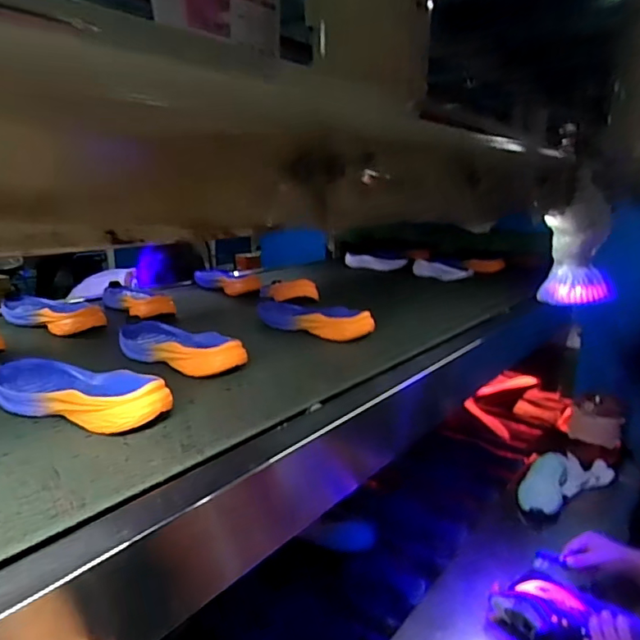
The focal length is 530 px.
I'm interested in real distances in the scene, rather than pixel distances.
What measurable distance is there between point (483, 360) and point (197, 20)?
1047mm

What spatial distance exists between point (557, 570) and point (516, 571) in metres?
0.066

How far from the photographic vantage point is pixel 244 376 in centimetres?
69.3

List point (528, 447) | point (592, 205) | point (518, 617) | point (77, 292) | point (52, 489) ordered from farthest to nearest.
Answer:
point (77, 292), point (528, 447), point (518, 617), point (592, 205), point (52, 489)

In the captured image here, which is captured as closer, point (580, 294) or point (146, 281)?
point (580, 294)

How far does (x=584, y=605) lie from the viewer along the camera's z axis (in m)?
0.792

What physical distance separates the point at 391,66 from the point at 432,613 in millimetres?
1086

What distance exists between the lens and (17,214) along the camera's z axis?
0.562 ft

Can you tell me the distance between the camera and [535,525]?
1131 millimetres

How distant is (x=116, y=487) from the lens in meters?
0.440

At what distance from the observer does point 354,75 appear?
1.226 meters

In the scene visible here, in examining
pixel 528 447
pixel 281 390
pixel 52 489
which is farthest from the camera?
pixel 528 447

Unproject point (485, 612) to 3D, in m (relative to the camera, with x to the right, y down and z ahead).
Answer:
(0.273, 0.482, 0.869)

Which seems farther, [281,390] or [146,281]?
[146,281]

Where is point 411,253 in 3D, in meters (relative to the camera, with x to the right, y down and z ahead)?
(0.308, -0.223, 1.777)

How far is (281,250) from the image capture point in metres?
2.001

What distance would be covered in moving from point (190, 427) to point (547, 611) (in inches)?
25.20

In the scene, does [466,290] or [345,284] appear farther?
[345,284]

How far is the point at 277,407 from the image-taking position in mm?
601

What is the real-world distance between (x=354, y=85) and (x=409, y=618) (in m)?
1.113

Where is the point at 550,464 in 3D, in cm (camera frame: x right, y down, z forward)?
(57.0, 35.5, 129.9)

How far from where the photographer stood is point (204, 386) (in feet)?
2.233

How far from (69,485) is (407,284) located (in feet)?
4.289
